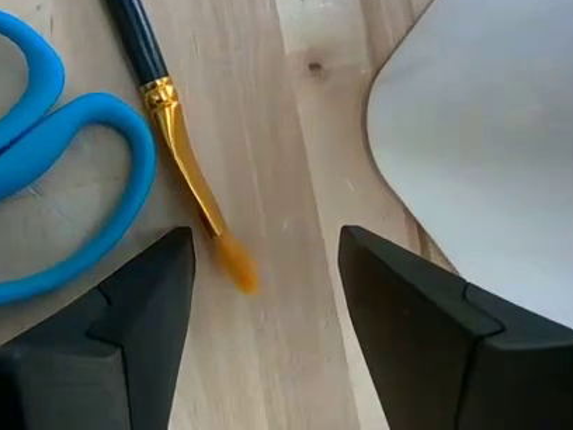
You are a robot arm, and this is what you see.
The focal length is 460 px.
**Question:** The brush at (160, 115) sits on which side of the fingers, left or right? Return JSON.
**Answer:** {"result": "left"}

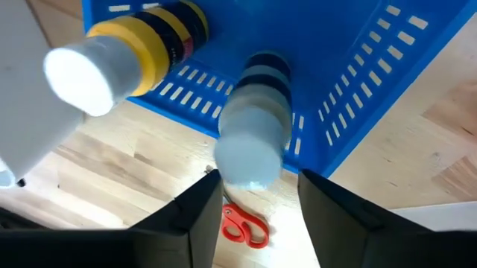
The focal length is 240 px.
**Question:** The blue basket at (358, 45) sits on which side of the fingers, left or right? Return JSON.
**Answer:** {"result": "right"}

